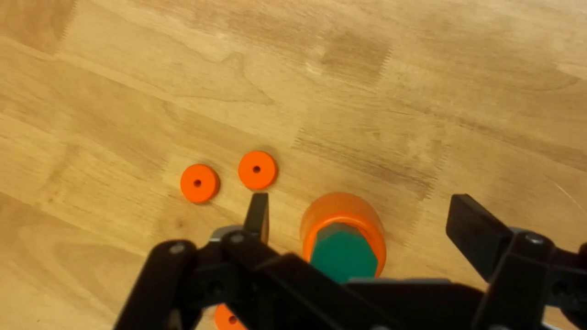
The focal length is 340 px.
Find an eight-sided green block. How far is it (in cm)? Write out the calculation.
Location: (343, 255)
Edge pixels: (314, 246), (377, 263)
Size in the image = sqrt((377 - 314)**2 + (263 - 246)**2) = 65 px
Real size ~ 3.9 cm
Depth = focal length * real size / size in the image = 340 * 3.9 / 65 = 20.4 cm
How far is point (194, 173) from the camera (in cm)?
32.2
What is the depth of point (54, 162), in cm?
34.8
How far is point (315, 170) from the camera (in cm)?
32.0
